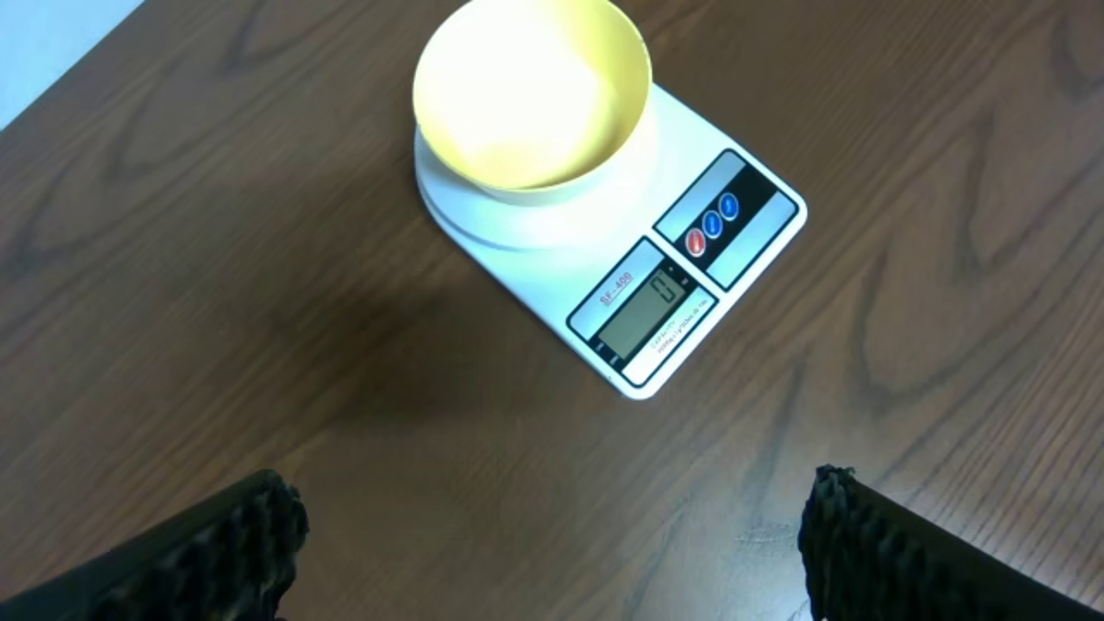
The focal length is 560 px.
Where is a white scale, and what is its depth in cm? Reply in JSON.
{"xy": [630, 261], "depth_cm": 31.3}
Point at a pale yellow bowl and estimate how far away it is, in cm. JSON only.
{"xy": [535, 66], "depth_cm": 32.3}
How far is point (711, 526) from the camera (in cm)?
29.3
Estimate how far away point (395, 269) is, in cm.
34.8
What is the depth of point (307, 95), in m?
0.390
